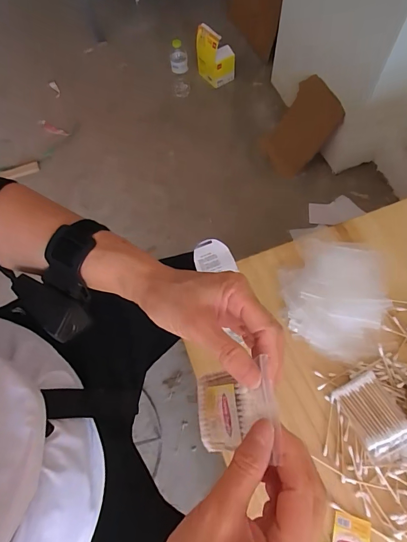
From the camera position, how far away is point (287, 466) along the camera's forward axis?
0.238m

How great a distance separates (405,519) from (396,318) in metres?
0.227

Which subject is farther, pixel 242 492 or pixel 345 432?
pixel 345 432

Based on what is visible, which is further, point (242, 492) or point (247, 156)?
point (247, 156)

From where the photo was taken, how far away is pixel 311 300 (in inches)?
20.11

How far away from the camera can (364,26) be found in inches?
42.75

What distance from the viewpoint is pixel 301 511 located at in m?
0.224

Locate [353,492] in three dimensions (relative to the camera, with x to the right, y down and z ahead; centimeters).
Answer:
(17.2, 25.1, 44.5)

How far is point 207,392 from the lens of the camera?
30.5cm

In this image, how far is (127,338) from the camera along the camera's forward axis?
0.524 m

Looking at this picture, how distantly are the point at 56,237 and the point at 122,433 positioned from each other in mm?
293

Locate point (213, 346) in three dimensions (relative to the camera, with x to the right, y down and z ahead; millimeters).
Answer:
(7, 52, 263)

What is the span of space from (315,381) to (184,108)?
3.555ft

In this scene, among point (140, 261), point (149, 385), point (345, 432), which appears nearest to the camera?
point (140, 261)

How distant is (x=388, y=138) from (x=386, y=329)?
0.716 m

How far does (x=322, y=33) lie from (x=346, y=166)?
1.643 ft

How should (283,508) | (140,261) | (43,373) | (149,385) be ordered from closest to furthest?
1. (283,508)
2. (140,261)
3. (43,373)
4. (149,385)

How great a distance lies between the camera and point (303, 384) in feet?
1.641

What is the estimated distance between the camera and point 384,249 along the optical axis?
1.774 ft

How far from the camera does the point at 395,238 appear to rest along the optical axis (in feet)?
1.794

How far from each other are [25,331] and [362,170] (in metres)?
1.039

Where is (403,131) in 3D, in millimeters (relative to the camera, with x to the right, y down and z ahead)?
(549, -385, 949)
